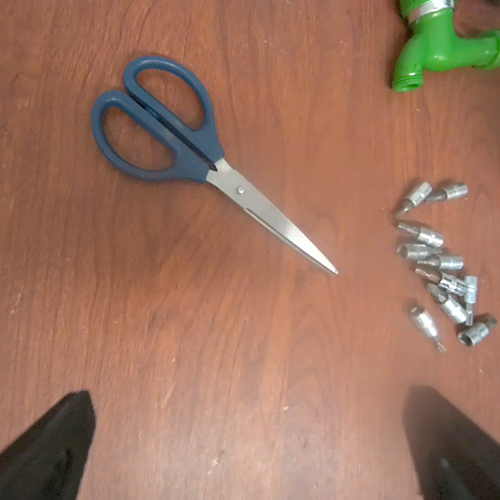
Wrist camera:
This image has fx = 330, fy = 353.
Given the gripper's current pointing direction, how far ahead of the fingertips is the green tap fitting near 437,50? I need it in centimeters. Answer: around 19.1 cm
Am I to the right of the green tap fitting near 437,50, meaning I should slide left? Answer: no
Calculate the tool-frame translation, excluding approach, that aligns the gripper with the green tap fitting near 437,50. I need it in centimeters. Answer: right 12.8 cm, up 7.5 cm
